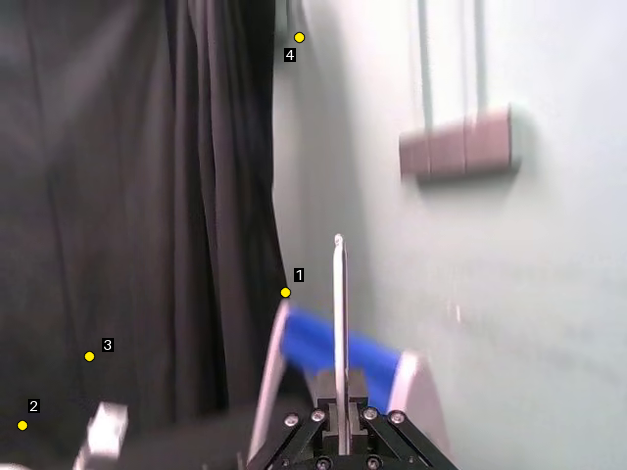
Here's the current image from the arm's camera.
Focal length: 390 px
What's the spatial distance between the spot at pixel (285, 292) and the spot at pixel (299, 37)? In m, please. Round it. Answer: roughly 0.81 m
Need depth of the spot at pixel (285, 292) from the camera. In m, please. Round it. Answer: roughly 1.16 m
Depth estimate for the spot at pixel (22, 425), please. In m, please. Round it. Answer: roughly 1.15 m
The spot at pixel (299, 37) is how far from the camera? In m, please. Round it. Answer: roughly 1.23 m
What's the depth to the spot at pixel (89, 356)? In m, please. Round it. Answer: roughly 1.18 m
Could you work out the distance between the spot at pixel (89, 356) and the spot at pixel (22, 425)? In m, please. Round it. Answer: roughly 0.27 m
